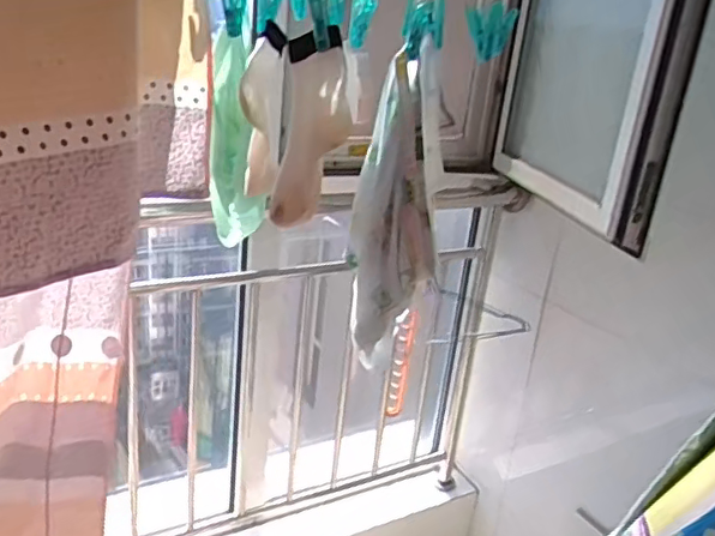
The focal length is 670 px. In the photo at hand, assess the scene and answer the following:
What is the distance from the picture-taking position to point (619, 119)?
3.599ft

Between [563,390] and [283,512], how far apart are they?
95.4 centimetres

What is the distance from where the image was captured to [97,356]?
907 millimetres

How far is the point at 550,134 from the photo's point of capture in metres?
1.375

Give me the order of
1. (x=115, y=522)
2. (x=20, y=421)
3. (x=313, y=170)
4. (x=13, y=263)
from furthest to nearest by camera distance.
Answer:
(x=115, y=522)
(x=20, y=421)
(x=313, y=170)
(x=13, y=263)

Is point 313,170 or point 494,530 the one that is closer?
point 313,170

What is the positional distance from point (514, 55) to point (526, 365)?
70.1 centimetres

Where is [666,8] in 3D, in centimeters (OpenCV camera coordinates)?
(44.9, -37.7, 98.7)

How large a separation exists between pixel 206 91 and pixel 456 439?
127.8 cm

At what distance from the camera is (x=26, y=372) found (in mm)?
874

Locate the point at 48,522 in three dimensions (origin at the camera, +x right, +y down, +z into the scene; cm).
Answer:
(-43.8, 36.0, 93.9)

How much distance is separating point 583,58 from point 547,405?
3.736 feet

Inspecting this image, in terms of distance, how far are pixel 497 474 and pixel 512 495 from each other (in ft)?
0.283

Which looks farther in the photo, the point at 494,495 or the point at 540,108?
the point at 494,495

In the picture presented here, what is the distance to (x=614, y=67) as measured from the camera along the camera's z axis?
1.115 metres

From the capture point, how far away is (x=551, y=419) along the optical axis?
2055 mm

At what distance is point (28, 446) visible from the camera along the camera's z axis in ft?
2.957

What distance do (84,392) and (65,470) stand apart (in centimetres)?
11.7

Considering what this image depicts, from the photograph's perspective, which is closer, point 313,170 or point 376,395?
point 313,170

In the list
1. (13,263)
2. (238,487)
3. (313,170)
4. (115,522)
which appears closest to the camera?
(13,263)

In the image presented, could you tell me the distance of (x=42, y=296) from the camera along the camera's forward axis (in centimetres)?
85.2

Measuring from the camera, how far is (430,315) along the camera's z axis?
1.542 m

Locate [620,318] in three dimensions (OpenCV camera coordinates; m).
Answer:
(0.645, 0.124, 1.656)
